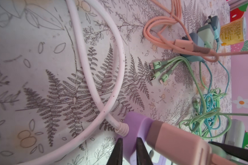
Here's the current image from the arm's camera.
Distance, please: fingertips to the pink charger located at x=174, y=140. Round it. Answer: 4 cm
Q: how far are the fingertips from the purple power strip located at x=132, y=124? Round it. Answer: 2 cm
